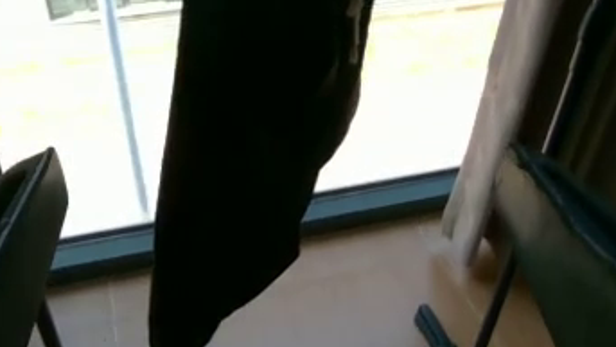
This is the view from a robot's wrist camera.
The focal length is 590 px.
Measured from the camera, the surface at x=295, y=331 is 1385 mm away.
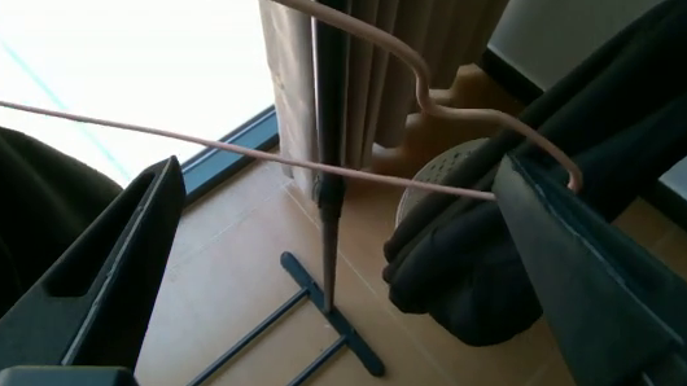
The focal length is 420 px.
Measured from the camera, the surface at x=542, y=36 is 1312 mm away.
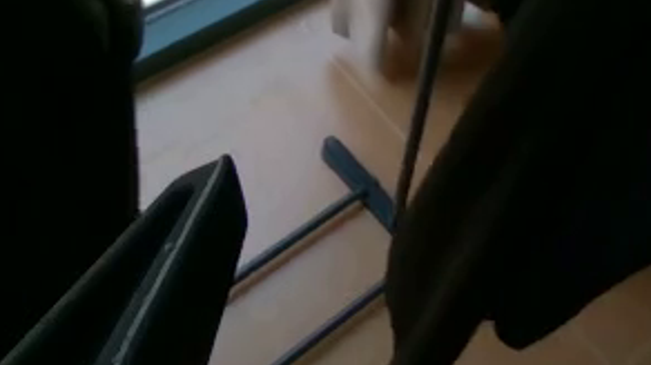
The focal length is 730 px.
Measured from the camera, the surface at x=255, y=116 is 1470 mm away.
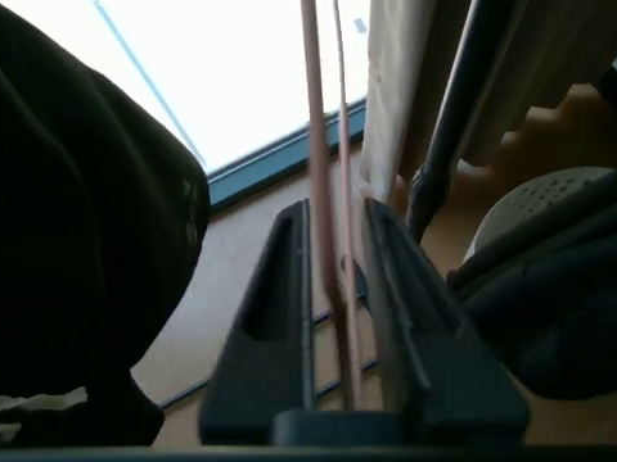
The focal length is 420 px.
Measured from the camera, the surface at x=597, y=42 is 1053 mm away.
